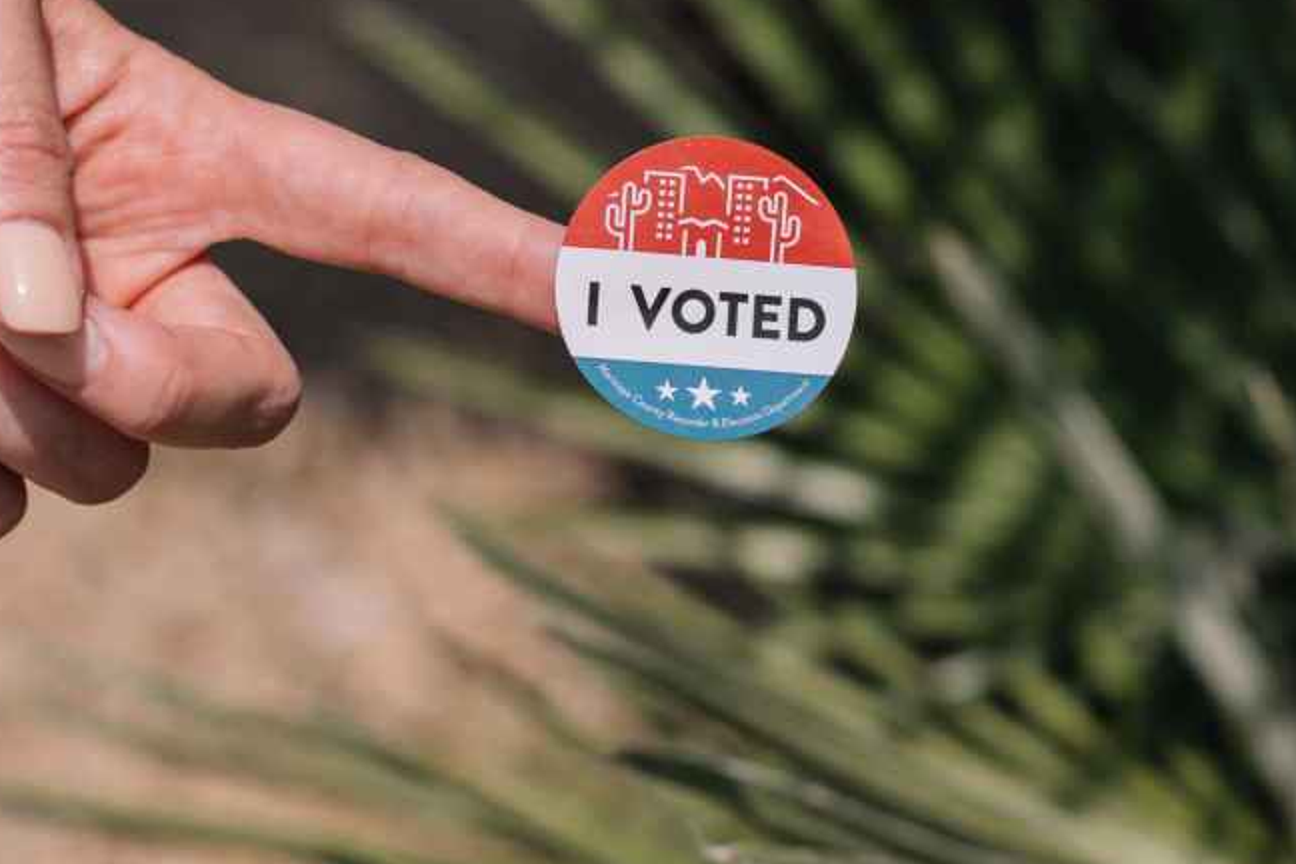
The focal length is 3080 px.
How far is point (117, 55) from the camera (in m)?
0.47
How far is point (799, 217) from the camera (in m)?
0.46
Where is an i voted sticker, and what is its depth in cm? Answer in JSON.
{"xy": [705, 289], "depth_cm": 45.7}
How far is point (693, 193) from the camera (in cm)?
45.9
